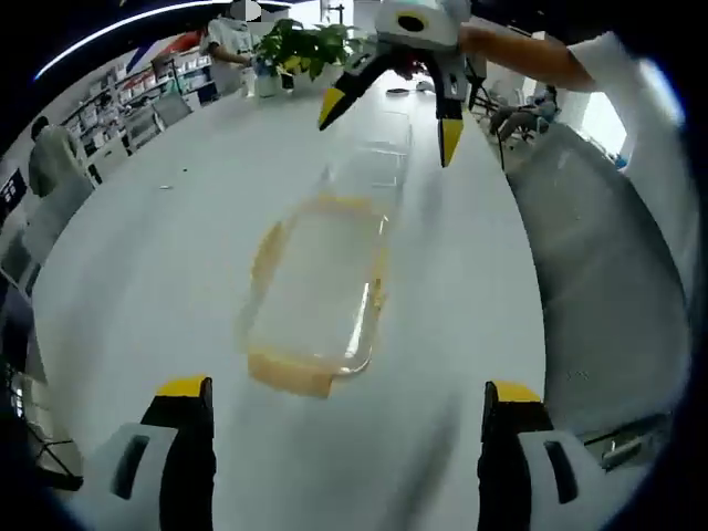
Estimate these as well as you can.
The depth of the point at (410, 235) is 241mm.
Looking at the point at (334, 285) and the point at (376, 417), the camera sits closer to the point at (376, 417).
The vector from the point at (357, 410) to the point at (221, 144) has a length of 550mm.
